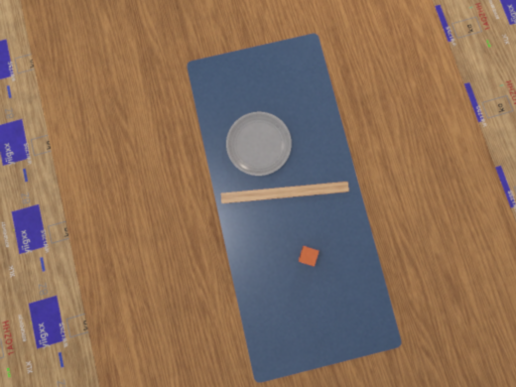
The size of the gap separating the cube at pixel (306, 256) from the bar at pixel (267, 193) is 101 millimetres.
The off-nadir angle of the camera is 6°.
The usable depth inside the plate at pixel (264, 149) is 10 millimetres.
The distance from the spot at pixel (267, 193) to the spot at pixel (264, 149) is 93 millimetres.
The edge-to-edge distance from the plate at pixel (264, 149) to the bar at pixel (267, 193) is 29 millimetres.
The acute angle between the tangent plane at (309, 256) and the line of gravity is 90°.
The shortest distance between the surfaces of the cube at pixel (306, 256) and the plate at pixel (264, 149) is 161 millimetres.
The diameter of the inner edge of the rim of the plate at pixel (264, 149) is 128 millimetres.
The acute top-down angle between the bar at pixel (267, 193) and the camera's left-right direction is 5°.
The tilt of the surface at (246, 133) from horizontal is 1°.
